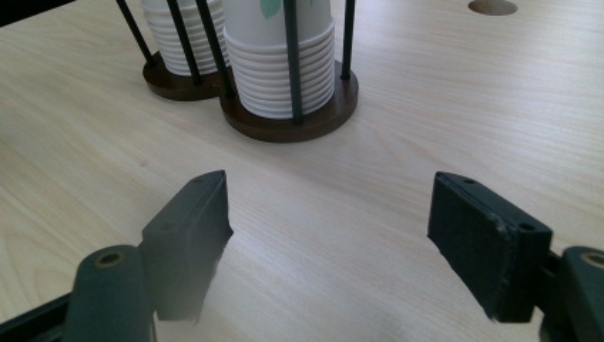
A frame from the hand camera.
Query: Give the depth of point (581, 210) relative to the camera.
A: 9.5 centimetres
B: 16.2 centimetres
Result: B
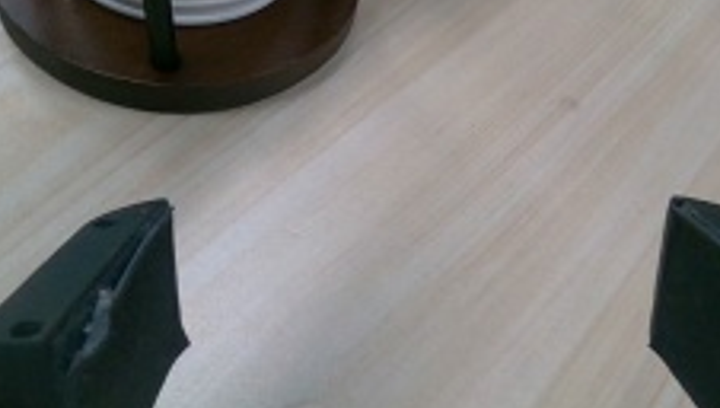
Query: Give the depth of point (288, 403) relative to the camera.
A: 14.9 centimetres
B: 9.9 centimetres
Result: A
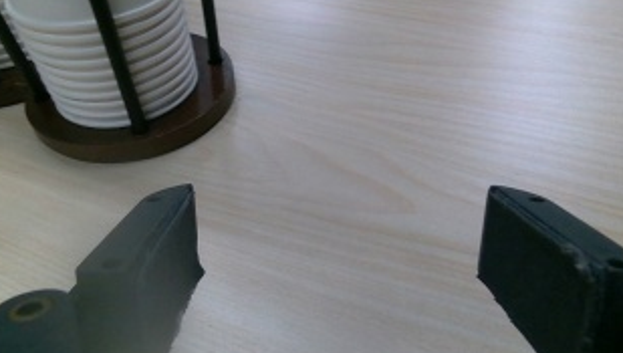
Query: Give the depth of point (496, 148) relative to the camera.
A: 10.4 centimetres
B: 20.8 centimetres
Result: B
